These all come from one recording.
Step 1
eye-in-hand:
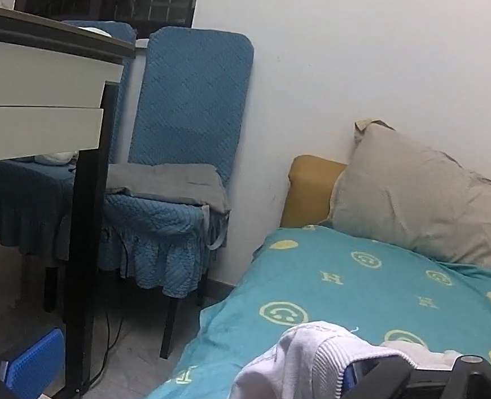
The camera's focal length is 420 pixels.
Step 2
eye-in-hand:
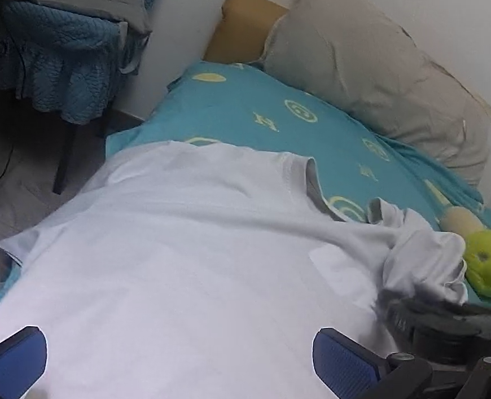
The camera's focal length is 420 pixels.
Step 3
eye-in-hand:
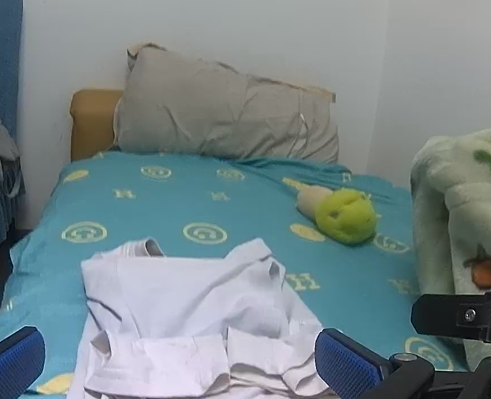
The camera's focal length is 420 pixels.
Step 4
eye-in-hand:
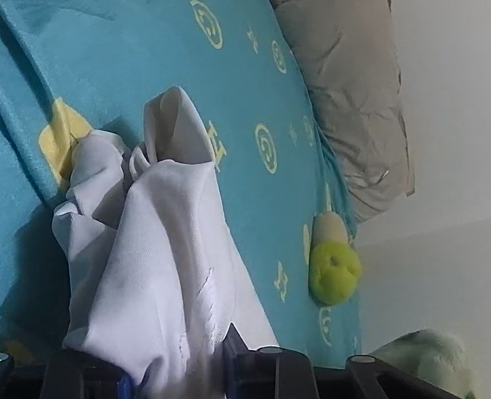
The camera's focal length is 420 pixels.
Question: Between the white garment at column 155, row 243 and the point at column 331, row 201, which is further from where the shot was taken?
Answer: The point at column 331, row 201

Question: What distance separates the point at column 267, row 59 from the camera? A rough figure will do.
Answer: Approximately 78 centimetres

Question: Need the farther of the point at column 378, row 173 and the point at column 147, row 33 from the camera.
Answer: The point at column 378, row 173

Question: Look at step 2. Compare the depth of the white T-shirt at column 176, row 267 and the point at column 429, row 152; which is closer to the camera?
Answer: The white T-shirt at column 176, row 267

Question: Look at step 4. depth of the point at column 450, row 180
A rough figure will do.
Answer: Approximately 139 centimetres

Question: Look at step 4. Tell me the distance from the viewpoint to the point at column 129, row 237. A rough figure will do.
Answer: Approximately 12 centimetres

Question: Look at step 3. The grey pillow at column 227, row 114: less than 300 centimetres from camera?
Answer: Yes

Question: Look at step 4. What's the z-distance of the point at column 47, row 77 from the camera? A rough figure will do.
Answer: Approximately 21 centimetres

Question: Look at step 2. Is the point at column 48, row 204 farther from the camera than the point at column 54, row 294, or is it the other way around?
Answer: The point at column 48, row 204

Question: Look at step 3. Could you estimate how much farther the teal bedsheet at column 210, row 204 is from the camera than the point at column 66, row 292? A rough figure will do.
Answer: Approximately 38 centimetres

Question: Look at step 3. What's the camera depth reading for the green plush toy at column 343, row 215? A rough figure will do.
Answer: Approximately 80 centimetres

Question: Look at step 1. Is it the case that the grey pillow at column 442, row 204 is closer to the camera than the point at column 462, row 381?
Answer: No

